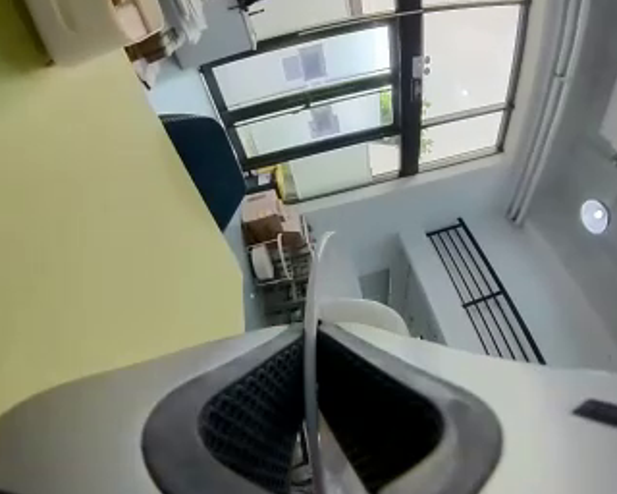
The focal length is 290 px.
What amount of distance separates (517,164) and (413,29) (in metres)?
3.285

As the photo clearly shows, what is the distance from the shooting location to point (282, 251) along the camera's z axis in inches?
148.64

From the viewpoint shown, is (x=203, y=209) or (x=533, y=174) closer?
(x=203, y=209)

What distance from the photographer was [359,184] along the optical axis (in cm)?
464.9

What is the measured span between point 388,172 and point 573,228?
3.656 metres

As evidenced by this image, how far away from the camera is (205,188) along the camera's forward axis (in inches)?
31.09

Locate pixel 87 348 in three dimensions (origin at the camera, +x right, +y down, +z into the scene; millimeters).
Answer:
(-256, 131, 301)

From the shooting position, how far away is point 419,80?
10.765 ft

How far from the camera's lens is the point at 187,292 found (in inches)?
22.83

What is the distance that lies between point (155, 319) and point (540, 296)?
18.710 ft

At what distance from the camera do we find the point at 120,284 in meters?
0.382

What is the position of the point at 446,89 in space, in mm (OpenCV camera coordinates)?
(1976, -2142, 3478)

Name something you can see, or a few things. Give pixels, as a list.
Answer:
- round white plate (307, 305)

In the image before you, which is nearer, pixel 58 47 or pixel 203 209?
pixel 58 47

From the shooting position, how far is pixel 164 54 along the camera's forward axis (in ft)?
4.904

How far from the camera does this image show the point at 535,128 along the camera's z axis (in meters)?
3.685

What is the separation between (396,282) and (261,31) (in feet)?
17.649

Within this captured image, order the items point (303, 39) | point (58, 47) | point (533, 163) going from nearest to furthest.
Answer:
point (58, 47) < point (303, 39) < point (533, 163)
